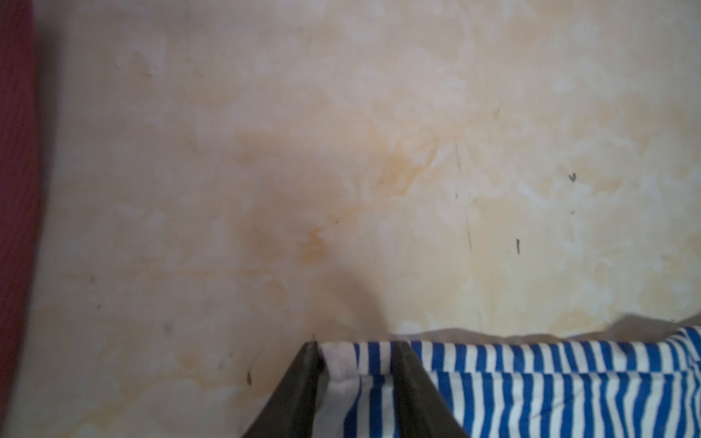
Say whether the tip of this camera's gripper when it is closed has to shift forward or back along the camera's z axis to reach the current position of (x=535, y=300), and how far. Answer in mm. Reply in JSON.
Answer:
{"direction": "forward", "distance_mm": 18}

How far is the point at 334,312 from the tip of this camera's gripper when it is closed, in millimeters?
16

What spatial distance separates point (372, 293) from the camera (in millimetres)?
104

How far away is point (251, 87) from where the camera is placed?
4.23 inches

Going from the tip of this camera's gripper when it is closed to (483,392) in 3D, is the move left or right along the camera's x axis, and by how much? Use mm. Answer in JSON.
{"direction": "right", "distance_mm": 54}

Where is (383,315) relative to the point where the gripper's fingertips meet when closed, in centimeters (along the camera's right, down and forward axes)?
(1.3, -1.2, 0.8)

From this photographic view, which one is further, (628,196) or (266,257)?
(628,196)

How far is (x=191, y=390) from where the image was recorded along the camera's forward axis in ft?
0.296

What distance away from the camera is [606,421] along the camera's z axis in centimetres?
10.6

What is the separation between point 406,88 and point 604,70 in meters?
0.118

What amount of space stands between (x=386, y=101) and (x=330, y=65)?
0.030 metres

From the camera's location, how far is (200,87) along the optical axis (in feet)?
0.342

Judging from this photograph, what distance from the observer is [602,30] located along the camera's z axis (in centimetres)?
14.0

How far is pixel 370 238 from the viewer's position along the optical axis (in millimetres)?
106

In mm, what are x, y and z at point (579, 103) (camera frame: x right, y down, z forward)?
(123, -57, 132)

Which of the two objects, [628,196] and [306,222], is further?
[628,196]

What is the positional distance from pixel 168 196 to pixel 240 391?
7.6 cm

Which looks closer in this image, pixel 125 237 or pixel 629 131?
pixel 125 237

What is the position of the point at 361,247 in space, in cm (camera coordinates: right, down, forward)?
(0.4, 1.2, 10.5)

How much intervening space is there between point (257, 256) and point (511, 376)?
0.377 ft

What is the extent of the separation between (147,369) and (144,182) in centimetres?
6.5

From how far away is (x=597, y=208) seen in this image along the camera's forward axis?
125 mm

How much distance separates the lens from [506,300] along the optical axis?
112mm

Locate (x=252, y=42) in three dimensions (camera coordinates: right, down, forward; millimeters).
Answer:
(-45, -73, 110)

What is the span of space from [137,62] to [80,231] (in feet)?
0.221
